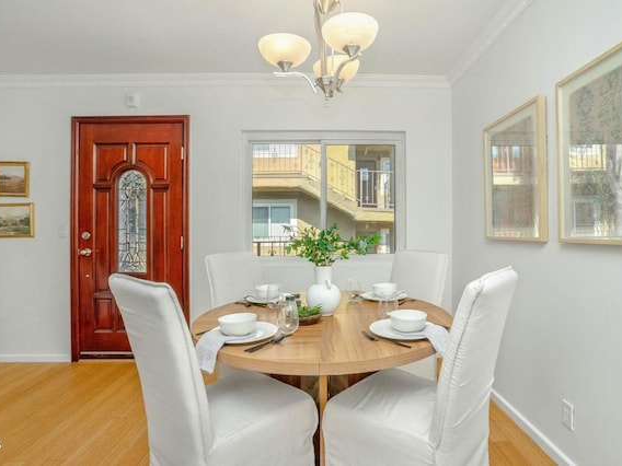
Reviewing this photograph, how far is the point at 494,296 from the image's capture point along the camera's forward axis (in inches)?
39.0

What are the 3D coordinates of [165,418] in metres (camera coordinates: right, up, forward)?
(-0.47, -0.61, 1.08)

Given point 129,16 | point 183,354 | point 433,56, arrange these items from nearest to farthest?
point 183,354
point 129,16
point 433,56

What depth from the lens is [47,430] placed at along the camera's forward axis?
1909mm

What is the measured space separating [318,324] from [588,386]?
1.21 meters

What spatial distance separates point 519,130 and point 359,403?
5.76 ft

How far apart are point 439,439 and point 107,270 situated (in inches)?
115

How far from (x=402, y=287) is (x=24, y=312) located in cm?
325

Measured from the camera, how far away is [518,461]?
166 centimetres

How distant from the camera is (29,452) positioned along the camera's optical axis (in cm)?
171

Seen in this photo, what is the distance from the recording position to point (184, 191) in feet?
9.50

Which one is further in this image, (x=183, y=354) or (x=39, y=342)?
(x=39, y=342)

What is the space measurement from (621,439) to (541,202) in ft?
3.47

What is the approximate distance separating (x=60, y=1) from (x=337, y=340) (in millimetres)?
2474

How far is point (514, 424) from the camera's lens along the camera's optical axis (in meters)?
1.99

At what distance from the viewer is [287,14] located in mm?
2097

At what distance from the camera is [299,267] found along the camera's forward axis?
9.78ft

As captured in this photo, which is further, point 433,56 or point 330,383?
point 433,56

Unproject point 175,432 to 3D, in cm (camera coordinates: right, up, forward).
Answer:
(-44, -64, 106)

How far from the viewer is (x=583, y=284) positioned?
1509mm

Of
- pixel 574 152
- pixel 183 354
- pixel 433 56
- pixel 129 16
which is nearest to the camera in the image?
pixel 183 354

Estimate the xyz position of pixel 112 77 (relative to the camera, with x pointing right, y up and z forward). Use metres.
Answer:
(-1.75, 1.38, 2.89)
